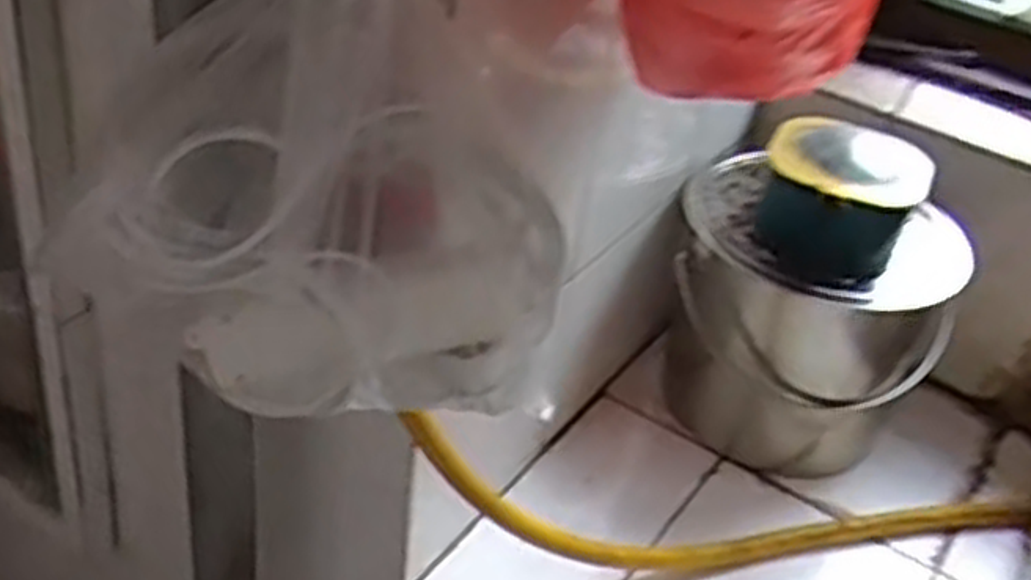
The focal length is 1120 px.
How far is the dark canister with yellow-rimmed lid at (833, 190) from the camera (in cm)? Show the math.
Edge pixels: (759, 201), (926, 200)
Physical size ≈ 14.1 cm
Size in the image = √((926 - 759)² + (201 - 200)²) = 167 px
Distance = focal length × physical size / size in the image = 1120 × 14.1 / 167 = 94.6 cm
